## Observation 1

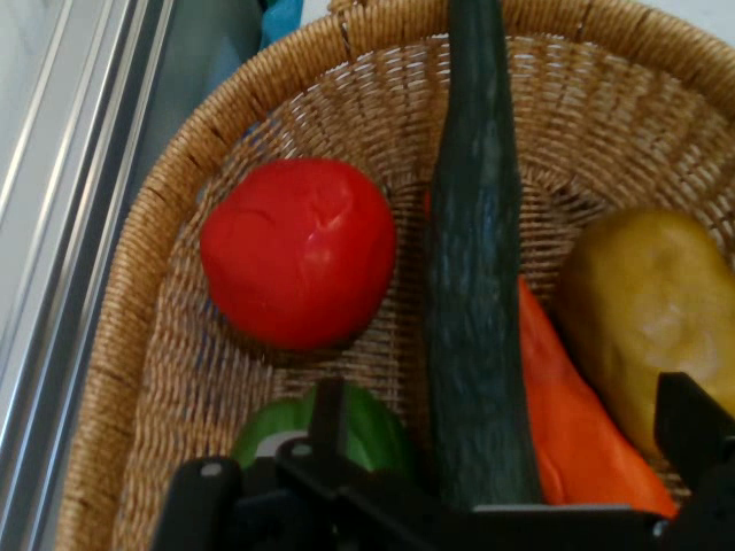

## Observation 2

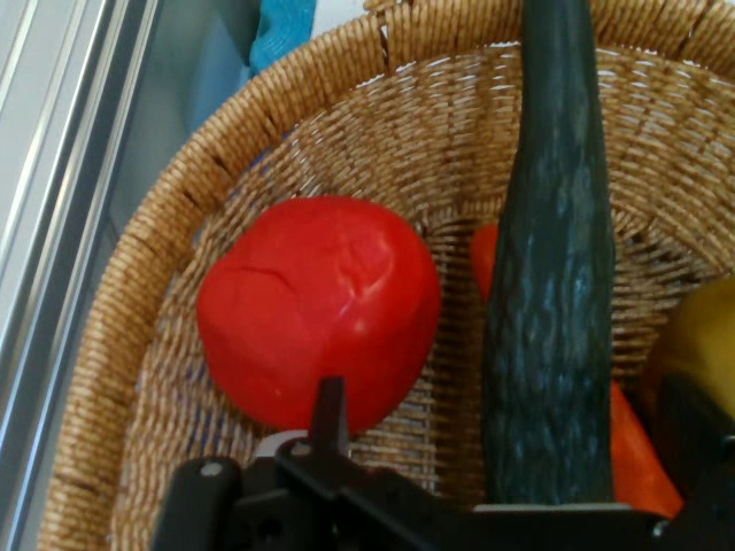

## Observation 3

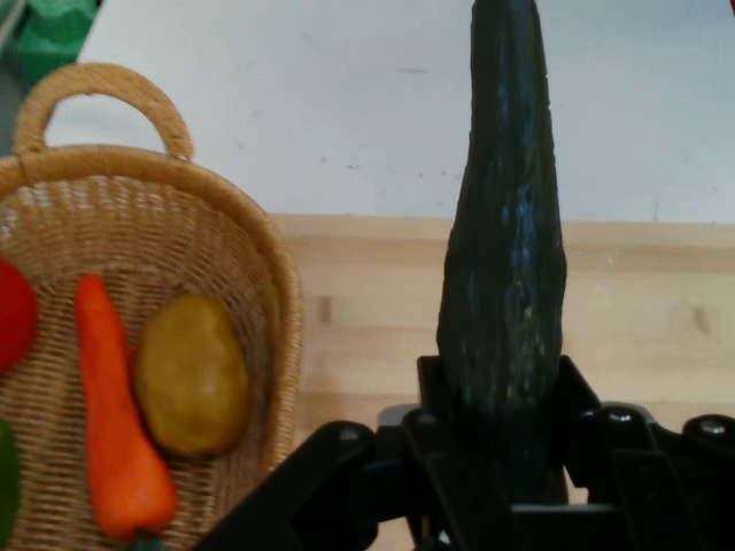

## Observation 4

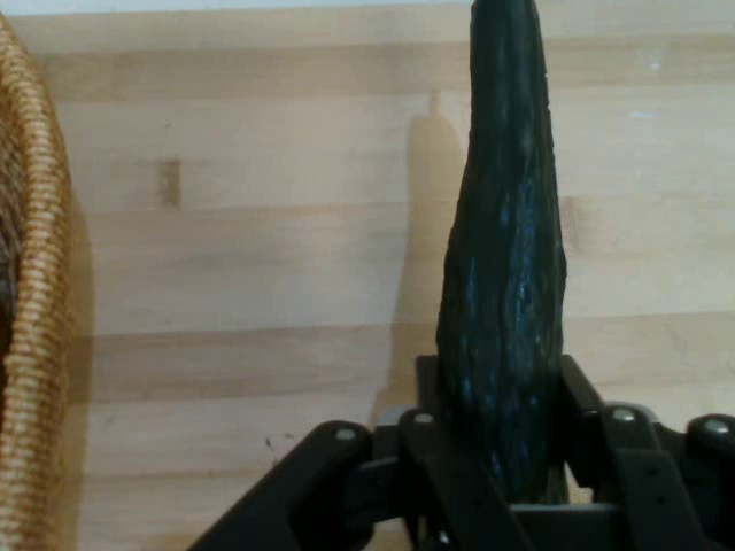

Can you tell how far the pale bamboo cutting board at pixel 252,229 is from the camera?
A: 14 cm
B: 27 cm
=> B
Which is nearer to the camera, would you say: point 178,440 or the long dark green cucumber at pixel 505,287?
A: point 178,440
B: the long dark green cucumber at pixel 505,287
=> B
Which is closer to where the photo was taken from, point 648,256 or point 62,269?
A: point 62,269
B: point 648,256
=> A
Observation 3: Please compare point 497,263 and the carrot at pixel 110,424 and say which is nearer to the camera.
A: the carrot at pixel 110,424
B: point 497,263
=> B
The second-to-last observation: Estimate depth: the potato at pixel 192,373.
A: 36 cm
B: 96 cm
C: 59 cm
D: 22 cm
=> A
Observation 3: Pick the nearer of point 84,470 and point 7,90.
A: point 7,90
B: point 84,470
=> B
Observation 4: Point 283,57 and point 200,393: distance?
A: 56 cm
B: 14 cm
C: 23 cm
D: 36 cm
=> B
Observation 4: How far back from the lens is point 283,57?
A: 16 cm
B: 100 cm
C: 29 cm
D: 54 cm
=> C
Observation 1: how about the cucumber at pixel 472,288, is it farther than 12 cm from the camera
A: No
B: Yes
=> B
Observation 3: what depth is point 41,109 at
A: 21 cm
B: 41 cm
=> B
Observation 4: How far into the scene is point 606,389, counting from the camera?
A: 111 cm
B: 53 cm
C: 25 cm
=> C
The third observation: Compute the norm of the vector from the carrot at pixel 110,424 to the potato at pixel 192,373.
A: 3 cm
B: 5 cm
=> B
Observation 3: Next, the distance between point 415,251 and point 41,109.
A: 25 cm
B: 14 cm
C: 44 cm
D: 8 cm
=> A
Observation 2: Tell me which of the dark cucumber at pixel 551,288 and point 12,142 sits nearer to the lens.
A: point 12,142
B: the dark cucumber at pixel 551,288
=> B
